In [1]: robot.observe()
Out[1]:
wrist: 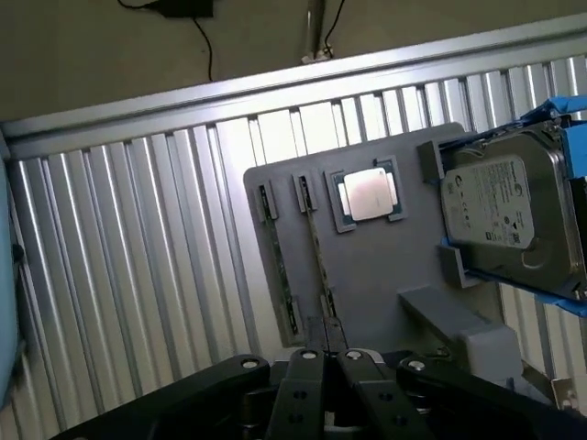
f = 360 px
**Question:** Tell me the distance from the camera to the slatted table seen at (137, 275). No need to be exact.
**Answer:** I'd say 342 mm.

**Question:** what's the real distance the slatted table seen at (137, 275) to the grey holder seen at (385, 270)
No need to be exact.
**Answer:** Roughly 233 mm in a straight line.

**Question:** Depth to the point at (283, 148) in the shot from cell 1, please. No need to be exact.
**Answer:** Its depth is about 337 mm.

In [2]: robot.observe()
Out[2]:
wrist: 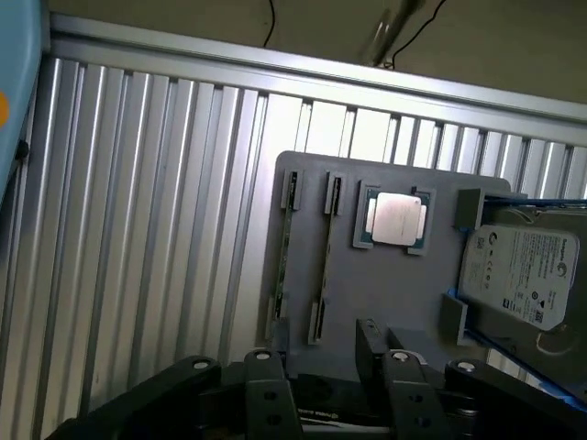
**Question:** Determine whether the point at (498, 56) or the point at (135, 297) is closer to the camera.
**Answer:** The point at (135, 297) is nearer.

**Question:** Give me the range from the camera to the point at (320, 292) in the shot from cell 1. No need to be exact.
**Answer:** About 333 mm.

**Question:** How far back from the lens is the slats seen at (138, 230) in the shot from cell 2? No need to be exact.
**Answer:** Roughly 322 mm.

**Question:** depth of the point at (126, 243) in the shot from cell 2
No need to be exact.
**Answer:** Estimated at 322 mm.

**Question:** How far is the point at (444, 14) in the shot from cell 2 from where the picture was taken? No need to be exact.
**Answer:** 1151 mm.

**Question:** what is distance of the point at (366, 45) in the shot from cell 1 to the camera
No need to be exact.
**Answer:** It's about 1165 mm away.

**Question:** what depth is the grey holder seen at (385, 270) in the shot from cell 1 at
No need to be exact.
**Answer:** Looks like 333 mm.

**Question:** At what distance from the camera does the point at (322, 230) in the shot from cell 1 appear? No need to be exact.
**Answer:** Looks like 331 mm.

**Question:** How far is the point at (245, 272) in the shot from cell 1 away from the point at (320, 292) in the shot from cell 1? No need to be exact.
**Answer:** Looks like 73 mm.

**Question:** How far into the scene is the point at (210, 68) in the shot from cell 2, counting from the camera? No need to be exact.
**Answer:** The depth is 316 mm.

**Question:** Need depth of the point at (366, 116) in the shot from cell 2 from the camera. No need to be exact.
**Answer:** I'd say 319 mm.

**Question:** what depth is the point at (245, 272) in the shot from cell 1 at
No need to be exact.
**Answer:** The point at (245, 272) in the shot from cell 1 sits about 341 mm away.

